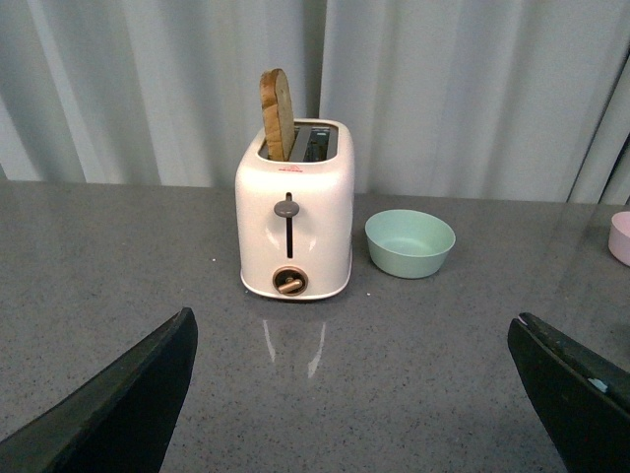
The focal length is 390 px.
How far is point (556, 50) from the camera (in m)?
0.585
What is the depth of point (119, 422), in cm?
6.8
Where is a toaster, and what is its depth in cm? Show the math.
Position in the image: (293, 202)
Endpoints: (236, 209), (351, 209)
Span in pixels = 351 - 236 = 115 px
Physical span ≈ 12.0 cm
Depth = focal length × physical span / span in pixels = 390 × 12.0 / 115 = 40.7 cm
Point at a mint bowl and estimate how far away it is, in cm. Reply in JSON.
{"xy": [409, 241], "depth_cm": 58.4}
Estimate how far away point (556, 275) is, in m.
0.532
